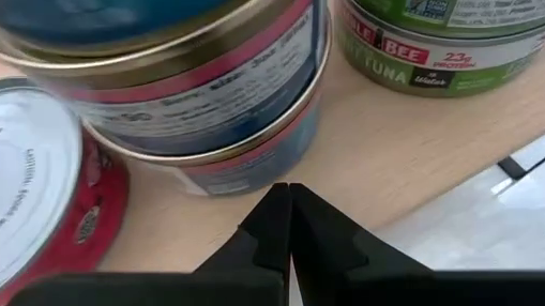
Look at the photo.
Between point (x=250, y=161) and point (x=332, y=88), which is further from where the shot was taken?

That would be point (x=332, y=88).

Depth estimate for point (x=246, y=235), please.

Somewhere near 7 centimetres.

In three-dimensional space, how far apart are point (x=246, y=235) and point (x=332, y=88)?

Around 9 centimetres.

